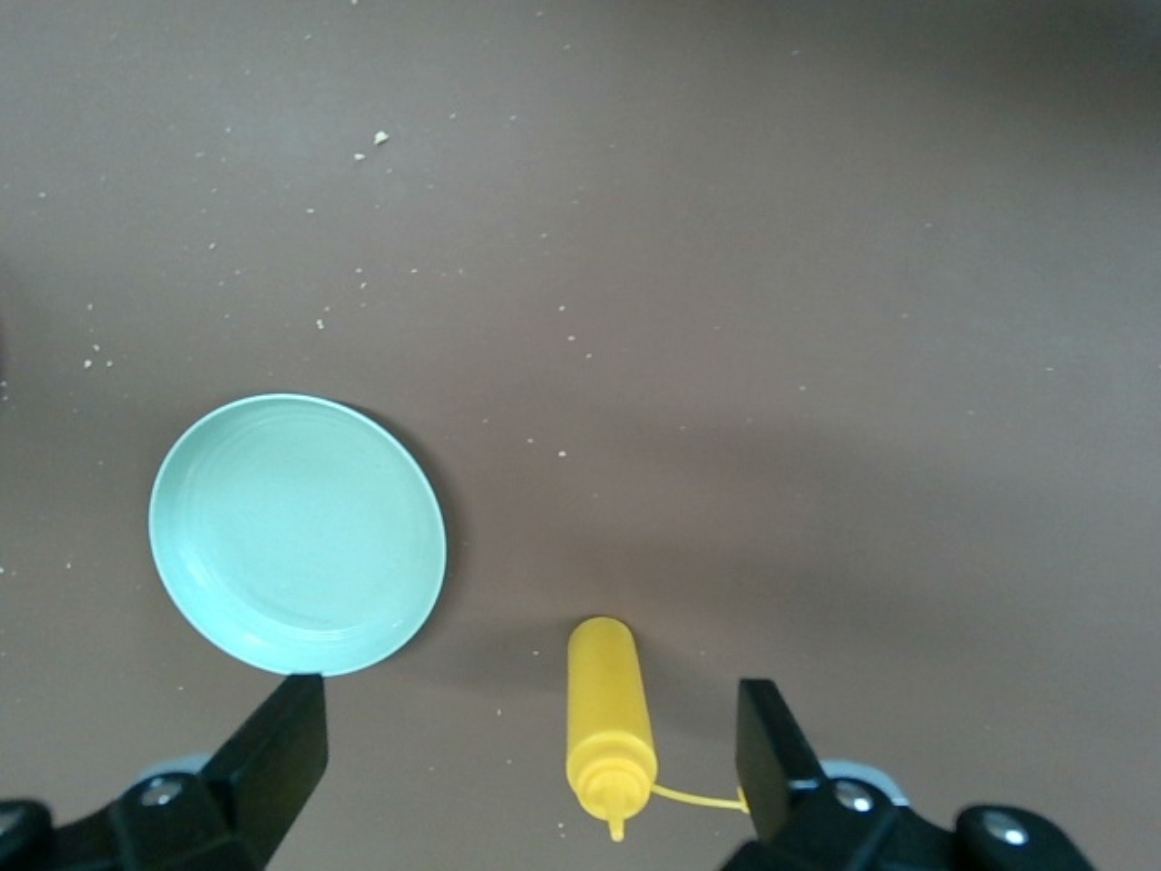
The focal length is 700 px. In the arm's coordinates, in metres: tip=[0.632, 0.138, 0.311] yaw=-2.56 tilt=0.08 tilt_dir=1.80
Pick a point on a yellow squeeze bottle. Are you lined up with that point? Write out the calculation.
Yellow squeeze bottle: at (610, 763)
Spot straight below the gripper: (577, 440)
Gap right in the picture ≈ 0.019 m
Gap up in the picture ≈ -0.142 m
Picture right, in the arm's axes = (cos(yaw), sin(yaw)) = (cos(-2.56), sin(-2.56)) = (-0.836, -0.549)
Picture up, in the arm's axes = (-sin(yaw), cos(yaw)) = (0.549, -0.836)
Move = gap right · picture right + gap up · picture up = 0.019 · (-0.836, -0.549) + (-0.142) · (0.549, -0.836) = (-0.094, 0.108) m
Goal = tip + move = (0.632, 0.138) + (-0.094, 0.108) = (0.538, 0.246) m
Distance to move = √((-0.094)² + 0.108²) = 0.143 m
Lined up (within 0.02 m)? 0.143 ≥ 0.02, so no
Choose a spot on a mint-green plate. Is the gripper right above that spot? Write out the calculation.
Mint-green plate: at (300, 543)
Spot straight below the gripper: (577, 440)
Gap right in the picture ≈ -0.193 m
Gap up in the picture ≈ -0.072 m
Picture right, in the arm's axes = (cos(yaw), sin(yaw)) = (cos(-2.56), sin(-2.56)) = (-0.836, -0.549)
Picture up, in the arm's axes = (-sin(yaw), cos(yaw)) = (0.549, -0.836)
Move = gap right · picture right + gap up · picture up = -0.193 · (-0.836, -0.549) + (-0.072) · (0.549, -0.836) = (0.122, 0.166) m
Goal = tip + move = (0.632, 0.138) + (0.122, 0.166) = (0.754, 0.304) m
Distance to move = √(0.122² + 0.166²) = 0.206 m
Lined up (within 0.02 m)? 0.206 ≥ 0.02, so no
